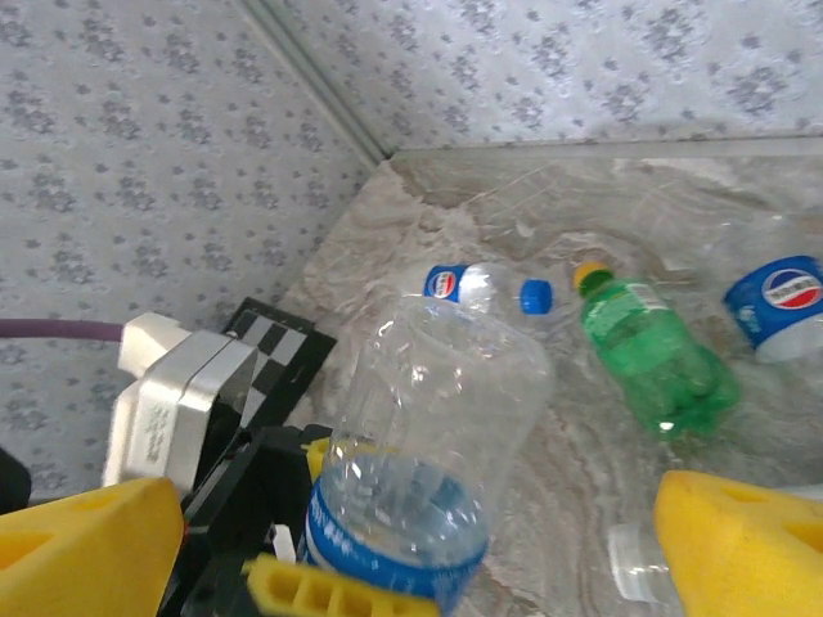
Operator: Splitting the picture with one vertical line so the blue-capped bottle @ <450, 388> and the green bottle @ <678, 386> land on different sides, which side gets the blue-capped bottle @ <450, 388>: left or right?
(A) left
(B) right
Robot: A
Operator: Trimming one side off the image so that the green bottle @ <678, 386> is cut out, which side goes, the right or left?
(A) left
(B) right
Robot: B
